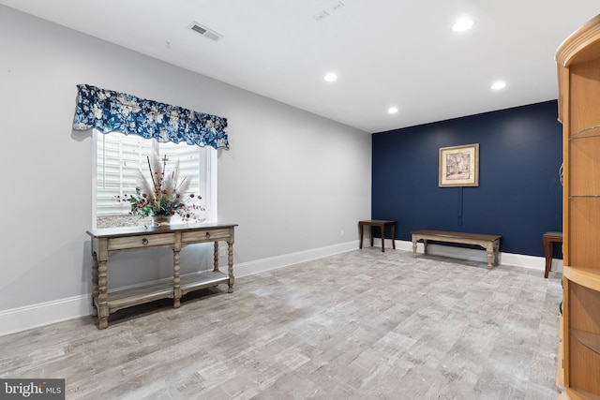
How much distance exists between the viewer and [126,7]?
2.26 metres

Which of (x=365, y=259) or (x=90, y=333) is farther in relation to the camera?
(x=365, y=259)

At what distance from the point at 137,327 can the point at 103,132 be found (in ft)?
6.15

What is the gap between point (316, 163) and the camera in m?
5.07

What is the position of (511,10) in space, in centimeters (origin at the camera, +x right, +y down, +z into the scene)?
(173, -155, 223)

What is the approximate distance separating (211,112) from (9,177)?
2.04m

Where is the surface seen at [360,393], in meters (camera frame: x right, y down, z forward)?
(0.35, 1.11, 1.56)

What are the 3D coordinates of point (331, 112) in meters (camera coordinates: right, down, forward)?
(0.57, -1.60, 4.98)

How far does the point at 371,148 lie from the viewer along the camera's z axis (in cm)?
645

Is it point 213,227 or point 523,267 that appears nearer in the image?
point 213,227

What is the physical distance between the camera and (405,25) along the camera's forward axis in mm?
2471

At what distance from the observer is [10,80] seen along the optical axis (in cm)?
228

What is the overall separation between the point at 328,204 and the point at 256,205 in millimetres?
1745

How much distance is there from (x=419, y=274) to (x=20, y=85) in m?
4.91

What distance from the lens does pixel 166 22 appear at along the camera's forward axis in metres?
2.46

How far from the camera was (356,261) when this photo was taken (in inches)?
188

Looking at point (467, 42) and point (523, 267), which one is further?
point (523, 267)

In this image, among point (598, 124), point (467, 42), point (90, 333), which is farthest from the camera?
point (467, 42)

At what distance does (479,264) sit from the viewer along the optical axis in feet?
15.1

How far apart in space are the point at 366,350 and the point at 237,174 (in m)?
2.74

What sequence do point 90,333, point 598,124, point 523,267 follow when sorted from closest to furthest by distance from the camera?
point 598,124 → point 90,333 → point 523,267

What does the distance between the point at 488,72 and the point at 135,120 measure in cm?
413

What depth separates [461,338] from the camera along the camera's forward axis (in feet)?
7.13
